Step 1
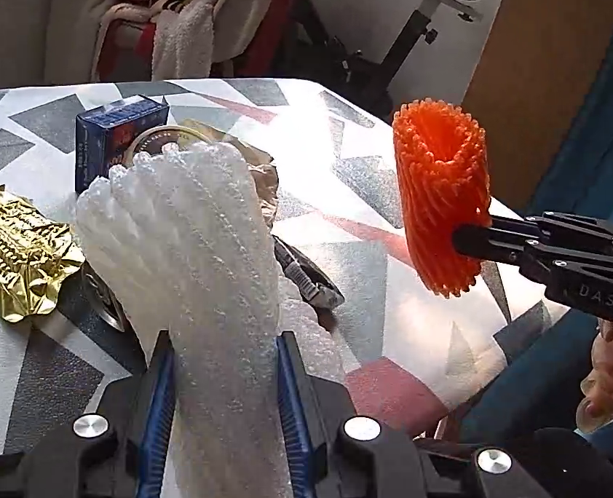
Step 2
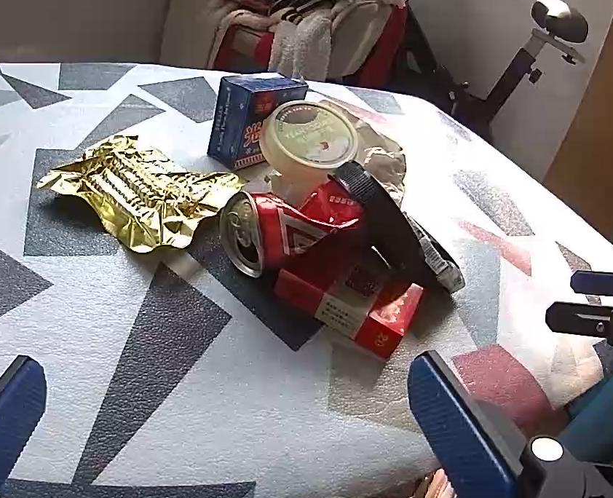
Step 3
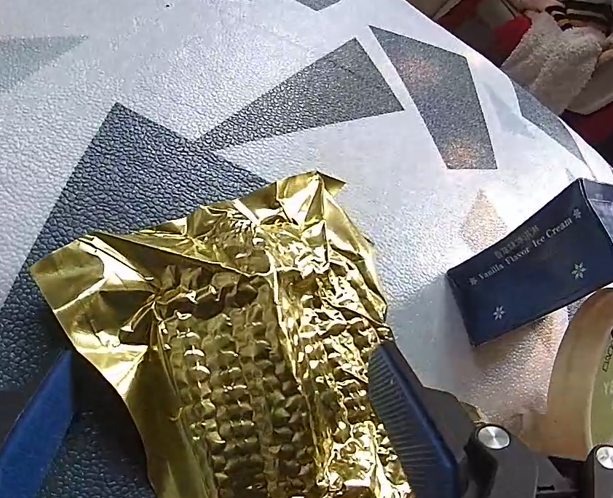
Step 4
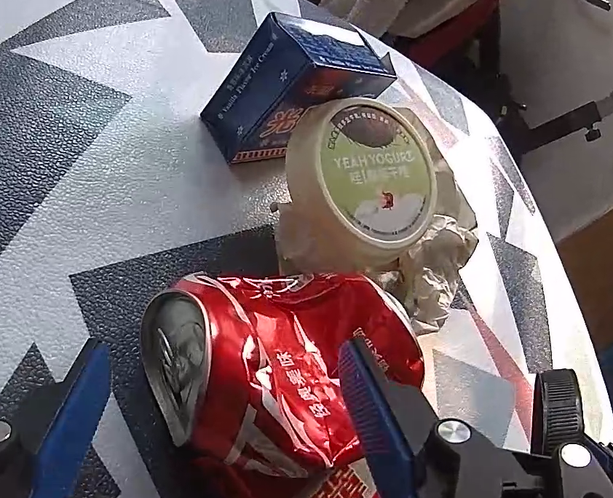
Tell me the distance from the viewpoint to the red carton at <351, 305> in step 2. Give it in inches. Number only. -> 10.6
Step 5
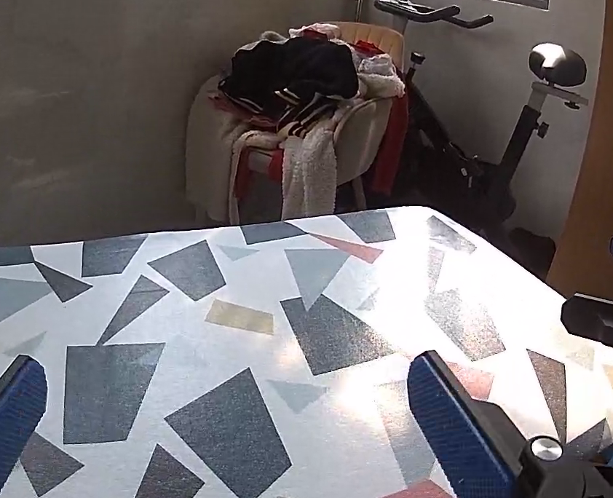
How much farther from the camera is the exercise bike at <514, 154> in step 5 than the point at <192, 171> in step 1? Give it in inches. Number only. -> 48.5
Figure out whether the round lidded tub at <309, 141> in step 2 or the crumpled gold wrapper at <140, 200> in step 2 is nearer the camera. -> crumpled gold wrapper
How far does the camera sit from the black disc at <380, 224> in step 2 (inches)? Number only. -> 11.0
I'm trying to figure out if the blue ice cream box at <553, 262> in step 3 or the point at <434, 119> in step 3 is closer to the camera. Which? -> blue ice cream box at <553, 262> in step 3
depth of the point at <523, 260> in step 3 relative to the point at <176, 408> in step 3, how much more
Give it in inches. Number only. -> 2.3
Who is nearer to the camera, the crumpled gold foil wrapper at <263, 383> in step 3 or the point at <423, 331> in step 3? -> crumpled gold foil wrapper at <263, 383> in step 3
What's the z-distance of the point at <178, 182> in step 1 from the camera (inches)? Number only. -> 5.1
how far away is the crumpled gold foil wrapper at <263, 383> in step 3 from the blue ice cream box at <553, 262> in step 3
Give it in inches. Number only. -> 4.6
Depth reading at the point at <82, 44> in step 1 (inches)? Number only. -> 40.5
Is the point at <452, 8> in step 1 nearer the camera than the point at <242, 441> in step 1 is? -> No.
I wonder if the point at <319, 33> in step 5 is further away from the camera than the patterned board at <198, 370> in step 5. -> Yes.
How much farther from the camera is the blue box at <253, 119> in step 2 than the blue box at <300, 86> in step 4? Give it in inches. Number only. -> 6.7
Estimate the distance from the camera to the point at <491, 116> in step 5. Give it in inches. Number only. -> 62.1
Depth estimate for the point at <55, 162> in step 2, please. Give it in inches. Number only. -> 13.1
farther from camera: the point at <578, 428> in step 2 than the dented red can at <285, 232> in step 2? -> Yes.
